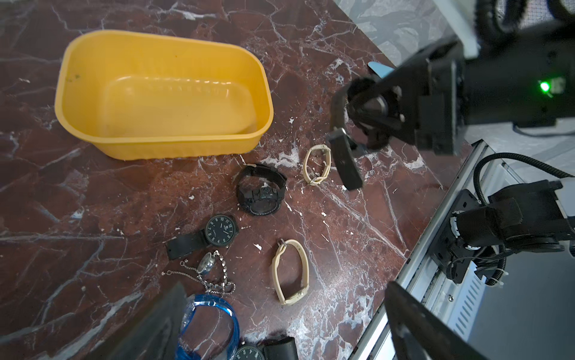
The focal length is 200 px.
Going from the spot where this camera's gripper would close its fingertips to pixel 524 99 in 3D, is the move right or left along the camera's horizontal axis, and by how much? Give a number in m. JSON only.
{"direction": "right", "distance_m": 0.147}

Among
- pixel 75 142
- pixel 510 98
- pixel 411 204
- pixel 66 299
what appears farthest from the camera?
pixel 411 204

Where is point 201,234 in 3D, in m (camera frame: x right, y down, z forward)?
(-0.108, 0.066, 0.259)

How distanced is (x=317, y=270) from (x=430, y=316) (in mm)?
238

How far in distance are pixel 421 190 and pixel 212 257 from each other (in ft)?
1.363

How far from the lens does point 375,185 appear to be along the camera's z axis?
1.276 feet

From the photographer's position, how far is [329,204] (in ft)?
1.127

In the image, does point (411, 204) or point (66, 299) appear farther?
point (411, 204)

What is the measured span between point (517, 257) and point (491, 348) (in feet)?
0.673

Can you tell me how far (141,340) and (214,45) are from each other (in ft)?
1.152

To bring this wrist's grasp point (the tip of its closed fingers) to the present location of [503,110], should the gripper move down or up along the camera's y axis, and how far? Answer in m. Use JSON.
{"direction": "up", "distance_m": 0.093}

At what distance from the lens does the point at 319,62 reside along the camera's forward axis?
48.1 cm

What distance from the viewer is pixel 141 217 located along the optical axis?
0.256 metres

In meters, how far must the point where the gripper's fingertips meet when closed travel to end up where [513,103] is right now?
0.177

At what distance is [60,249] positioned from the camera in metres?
0.222

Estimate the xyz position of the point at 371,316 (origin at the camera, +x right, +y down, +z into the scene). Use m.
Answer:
(0.124, 0.188, 0.294)

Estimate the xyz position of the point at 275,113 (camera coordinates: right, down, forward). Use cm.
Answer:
(-2.1, -11.6, 38.4)

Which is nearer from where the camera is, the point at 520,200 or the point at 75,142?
the point at 75,142

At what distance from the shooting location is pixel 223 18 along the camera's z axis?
438 mm

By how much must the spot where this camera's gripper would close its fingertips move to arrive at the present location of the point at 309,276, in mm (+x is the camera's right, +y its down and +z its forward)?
(33, 80, 194)

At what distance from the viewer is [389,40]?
1.996ft

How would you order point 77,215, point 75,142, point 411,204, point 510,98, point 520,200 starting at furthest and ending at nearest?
1. point 411,204
2. point 520,200
3. point 75,142
4. point 77,215
5. point 510,98

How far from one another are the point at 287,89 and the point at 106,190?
1.104ft

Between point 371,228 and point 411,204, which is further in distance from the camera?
point 411,204

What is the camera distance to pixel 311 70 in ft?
1.506

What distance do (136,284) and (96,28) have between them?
0.394 meters

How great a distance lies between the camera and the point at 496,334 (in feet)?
1.107
